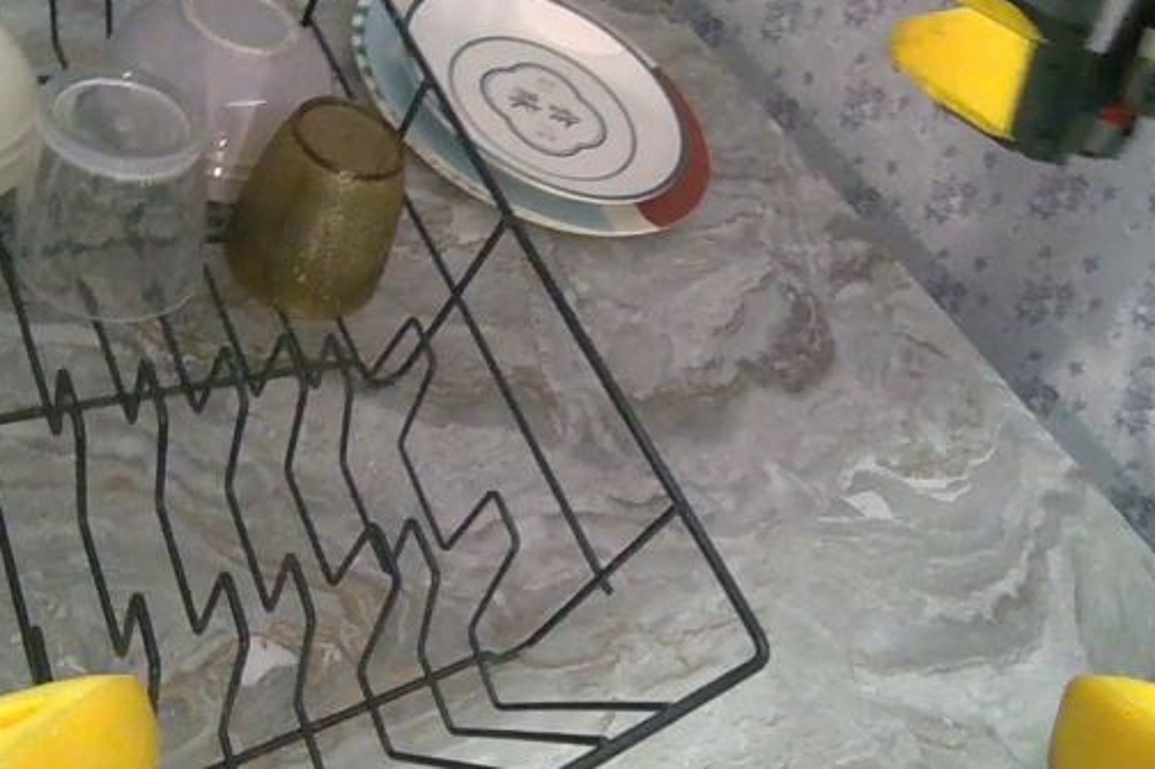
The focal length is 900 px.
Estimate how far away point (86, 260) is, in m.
0.34
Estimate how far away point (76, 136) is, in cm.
31.8
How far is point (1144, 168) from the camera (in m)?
0.66
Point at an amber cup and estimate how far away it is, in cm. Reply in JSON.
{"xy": [315, 216], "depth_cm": 37.2}
